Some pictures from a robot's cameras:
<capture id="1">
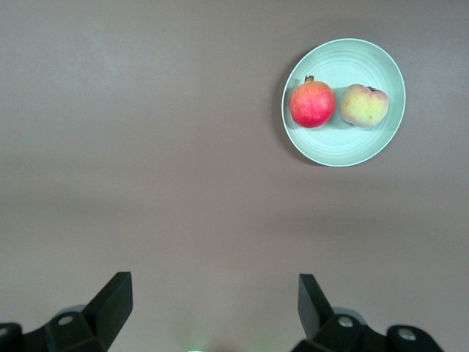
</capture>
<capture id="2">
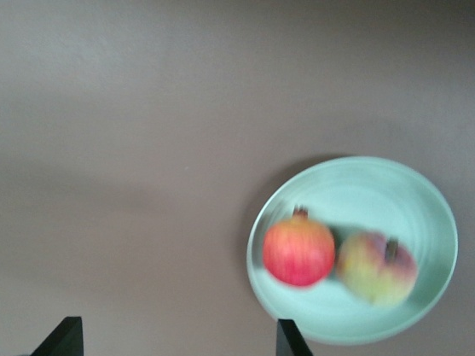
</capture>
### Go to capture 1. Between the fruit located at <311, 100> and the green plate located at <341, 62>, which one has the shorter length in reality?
the fruit

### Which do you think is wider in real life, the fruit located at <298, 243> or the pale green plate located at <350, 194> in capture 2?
the pale green plate

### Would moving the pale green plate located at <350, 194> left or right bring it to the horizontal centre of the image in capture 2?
left

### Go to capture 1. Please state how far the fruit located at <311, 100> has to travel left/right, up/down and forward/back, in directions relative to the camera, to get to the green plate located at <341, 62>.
67 millimeters to the right, then 84 millimeters up, then 52 millimeters forward

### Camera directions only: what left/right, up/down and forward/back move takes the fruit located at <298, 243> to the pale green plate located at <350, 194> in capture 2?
72 millimeters to the right, then 51 millimeters up, then 43 millimeters forward

